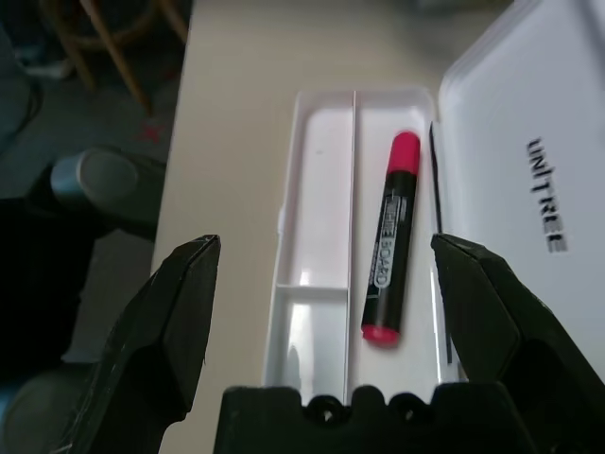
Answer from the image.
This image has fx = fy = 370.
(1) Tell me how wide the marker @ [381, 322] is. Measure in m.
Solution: 0.016
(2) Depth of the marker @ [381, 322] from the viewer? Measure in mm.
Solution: 166
